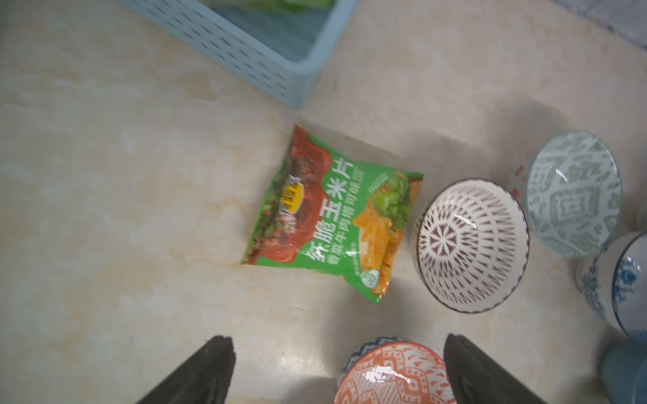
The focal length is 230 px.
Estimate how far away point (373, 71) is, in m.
0.249
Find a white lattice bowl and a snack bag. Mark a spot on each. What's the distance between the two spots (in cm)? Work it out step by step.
White lattice bowl: at (470, 239), depth: about 24.6 cm
Snack bag: at (331, 223), depth: about 20.0 cm
Offset in the image plane: about 15.2 cm
Depth offset = 24.6 - 20.0 = 4.6 cm
Straight-line distance = sqrt(offset in the image plane^2 + depth offset^2) = sqrt(15.2^2 + 4.6^2) = 15.9 cm
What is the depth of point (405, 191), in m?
0.234
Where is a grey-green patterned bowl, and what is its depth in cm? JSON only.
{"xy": [574, 186], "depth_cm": 25.6}
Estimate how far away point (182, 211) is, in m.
0.216
